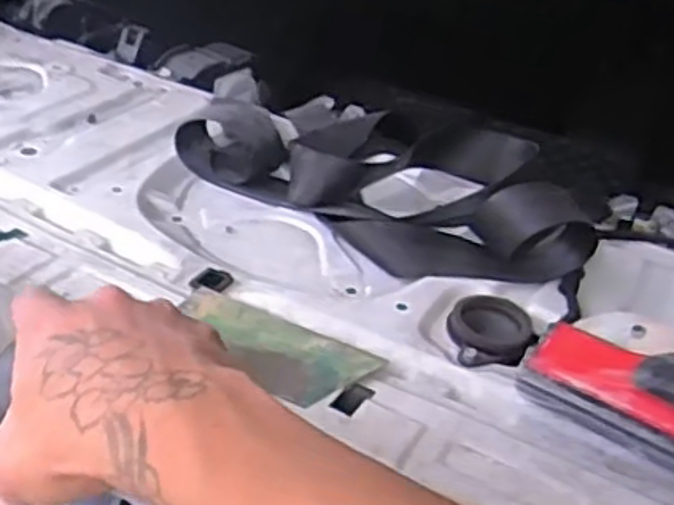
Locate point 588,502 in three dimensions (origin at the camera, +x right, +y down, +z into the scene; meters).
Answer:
(0.140, 0.139, 0.497)

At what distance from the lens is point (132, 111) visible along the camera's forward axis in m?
0.863

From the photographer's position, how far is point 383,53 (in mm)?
2047

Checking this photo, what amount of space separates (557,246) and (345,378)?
0.226 meters

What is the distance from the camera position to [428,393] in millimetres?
569

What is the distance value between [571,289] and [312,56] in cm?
149.8

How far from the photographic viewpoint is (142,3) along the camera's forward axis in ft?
6.461

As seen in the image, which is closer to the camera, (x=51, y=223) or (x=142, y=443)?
(x=142, y=443)

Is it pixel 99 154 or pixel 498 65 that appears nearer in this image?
pixel 99 154

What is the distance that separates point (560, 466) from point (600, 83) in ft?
5.312

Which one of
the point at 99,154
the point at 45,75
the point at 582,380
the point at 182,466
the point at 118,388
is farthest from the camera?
the point at 45,75

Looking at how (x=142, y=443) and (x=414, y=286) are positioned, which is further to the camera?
(x=414, y=286)

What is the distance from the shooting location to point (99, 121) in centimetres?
83.8

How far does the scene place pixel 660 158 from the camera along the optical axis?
193.7cm

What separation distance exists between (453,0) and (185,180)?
1372 millimetres

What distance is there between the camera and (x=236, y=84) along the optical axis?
1000mm

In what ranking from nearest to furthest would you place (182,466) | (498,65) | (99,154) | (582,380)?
(182,466), (582,380), (99,154), (498,65)

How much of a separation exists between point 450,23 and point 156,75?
3.961 feet

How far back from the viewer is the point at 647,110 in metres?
1.959

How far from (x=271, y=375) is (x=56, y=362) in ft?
0.754

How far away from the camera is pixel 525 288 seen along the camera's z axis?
26.41 inches

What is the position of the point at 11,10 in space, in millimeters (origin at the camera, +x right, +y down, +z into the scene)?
(-394, -294, 1080)

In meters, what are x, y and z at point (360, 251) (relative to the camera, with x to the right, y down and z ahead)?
(0.018, -0.001, 0.708)
